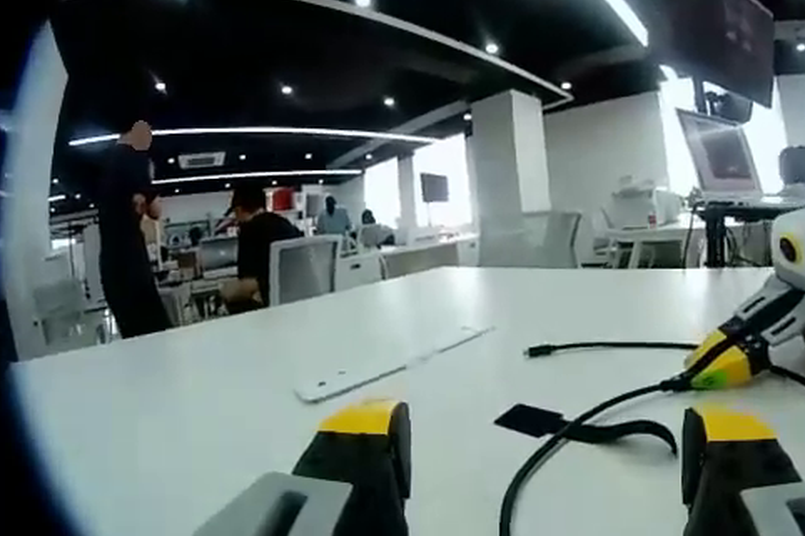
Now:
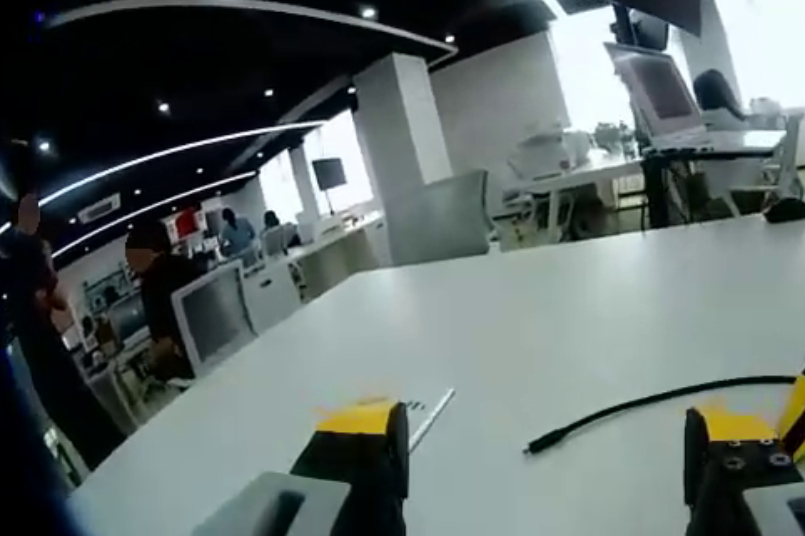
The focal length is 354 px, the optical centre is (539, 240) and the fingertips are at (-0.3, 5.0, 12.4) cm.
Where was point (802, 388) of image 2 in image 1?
[712, 338]
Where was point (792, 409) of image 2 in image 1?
[703, 351]
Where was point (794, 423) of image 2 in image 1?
[701, 359]
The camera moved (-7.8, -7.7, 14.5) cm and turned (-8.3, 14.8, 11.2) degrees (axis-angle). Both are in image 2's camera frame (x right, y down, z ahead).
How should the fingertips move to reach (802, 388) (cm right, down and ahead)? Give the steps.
Same point in image 1: (712, 338)
Lens distortion: too large to triangulate
Depth by eye ≈ 16.7 cm
Right of the camera ≈ 17.0 cm
Down from the camera ≈ 9.6 cm
Offset = (right, down, depth) − fingertips = (17.0, 9.6, 16.7) − (-0.3, 5.0, 12.4) = (17.3, 4.6, 4.3) cm
Would the fingertips close on that exact spot? no
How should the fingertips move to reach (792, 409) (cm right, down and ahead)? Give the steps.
Same point in image 1: (703, 351)
Lens distortion: too large to triangulate
Depth by eye ≈ 16.3 cm
Right of the camera ≈ 16.1 cm
Down from the camera ≈ 10.8 cm
Offset = (right, down, depth) − fingertips = (16.1, 10.8, 16.3) − (-0.3, 5.0, 12.4) = (16.4, 5.8, 3.9) cm
Would the fingertips close on that exact spot? no
